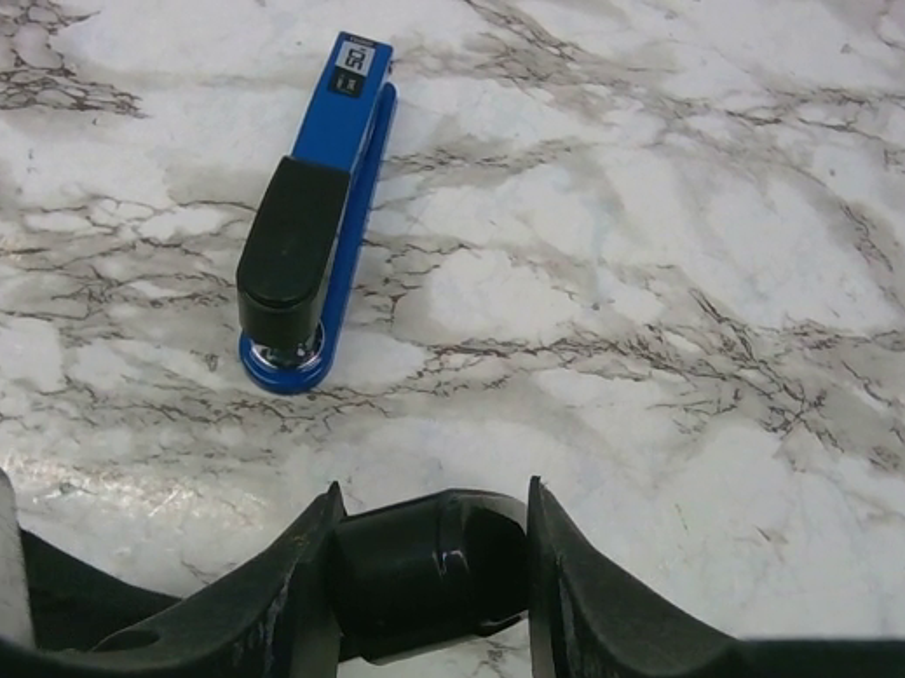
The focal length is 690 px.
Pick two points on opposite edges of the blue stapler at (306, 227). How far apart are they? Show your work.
Actual size ≈ 15.0 cm
Edge pixels: (266, 388), (354, 36)
Size in the image = sqrt((354 - 266)^2 + (388 - 36)^2) = 363 px
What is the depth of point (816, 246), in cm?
33.5
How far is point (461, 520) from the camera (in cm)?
11.9
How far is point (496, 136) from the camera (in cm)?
32.1
